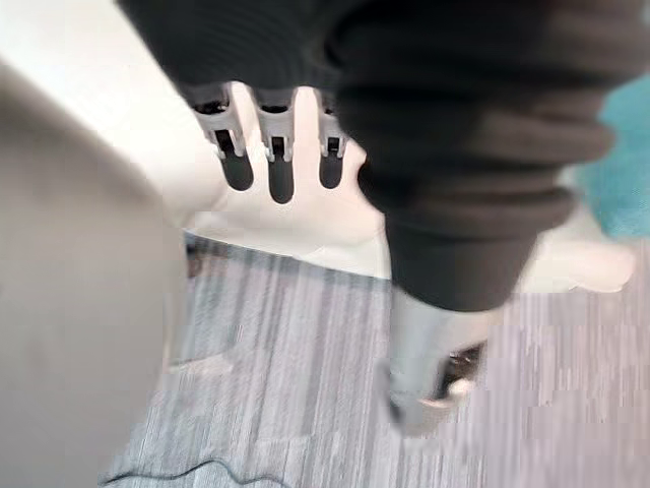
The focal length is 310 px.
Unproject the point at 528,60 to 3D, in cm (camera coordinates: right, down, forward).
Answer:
(2.8, -2.7, 4.4)

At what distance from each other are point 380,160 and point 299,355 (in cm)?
66.9

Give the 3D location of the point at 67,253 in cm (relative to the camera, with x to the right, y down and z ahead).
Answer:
(-15.1, 0.1, 17.7)

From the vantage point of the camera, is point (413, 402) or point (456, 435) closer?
point (413, 402)

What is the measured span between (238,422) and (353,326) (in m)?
0.32

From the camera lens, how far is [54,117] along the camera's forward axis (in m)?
0.15

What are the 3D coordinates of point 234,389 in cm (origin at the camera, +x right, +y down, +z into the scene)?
(-19.2, 26.7, 60.0)

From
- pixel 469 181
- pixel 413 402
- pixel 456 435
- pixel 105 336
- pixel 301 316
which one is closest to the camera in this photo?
pixel 469 181

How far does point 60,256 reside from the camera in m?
0.17

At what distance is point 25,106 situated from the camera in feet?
0.45

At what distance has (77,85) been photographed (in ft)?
0.72

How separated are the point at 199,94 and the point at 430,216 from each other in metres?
0.08

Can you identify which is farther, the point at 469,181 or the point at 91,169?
the point at 91,169

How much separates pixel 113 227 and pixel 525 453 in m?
1.53

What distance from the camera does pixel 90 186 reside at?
156 mm

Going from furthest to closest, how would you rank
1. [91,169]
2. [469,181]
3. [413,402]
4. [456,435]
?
[456,435]
[91,169]
[413,402]
[469,181]

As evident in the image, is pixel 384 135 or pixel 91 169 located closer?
pixel 384 135

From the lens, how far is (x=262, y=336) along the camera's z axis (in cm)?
63.7

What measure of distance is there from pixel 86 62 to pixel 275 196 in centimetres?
18.2

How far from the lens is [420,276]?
2.79 inches

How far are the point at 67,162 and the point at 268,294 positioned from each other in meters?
0.53

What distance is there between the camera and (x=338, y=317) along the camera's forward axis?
2.430 feet

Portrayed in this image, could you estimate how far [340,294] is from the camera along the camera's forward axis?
74.9 centimetres
